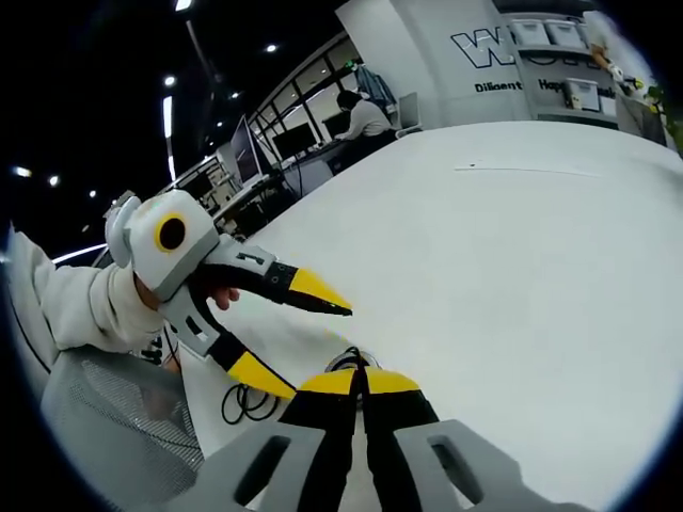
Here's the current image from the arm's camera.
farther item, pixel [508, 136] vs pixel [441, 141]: Pixel [441, 141].
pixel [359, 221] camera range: 14.3 in.
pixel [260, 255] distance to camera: 6.8 in.
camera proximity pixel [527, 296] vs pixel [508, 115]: Pixel [527, 296].
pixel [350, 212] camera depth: 16.1 in.
